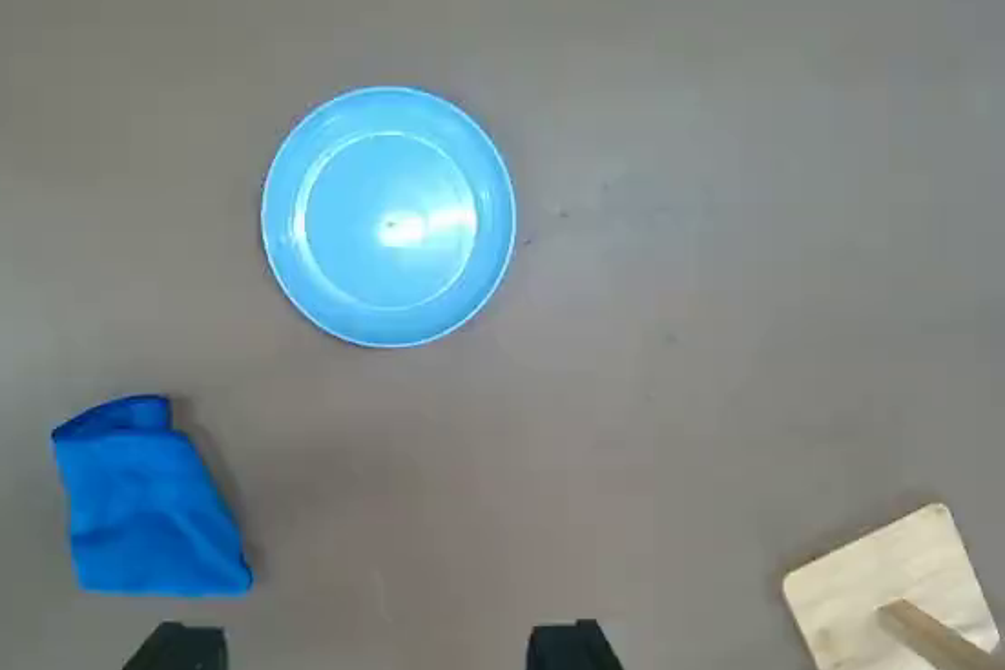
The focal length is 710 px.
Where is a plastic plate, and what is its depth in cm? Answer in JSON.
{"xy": [389, 216], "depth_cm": 56.3}
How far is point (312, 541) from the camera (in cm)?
62.1
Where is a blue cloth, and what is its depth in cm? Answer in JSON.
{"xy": [145, 502], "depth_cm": 57.8}
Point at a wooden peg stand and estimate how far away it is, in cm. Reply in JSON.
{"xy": [896, 608], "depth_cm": 62.2}
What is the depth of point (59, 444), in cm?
55.6
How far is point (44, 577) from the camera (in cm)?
62.5
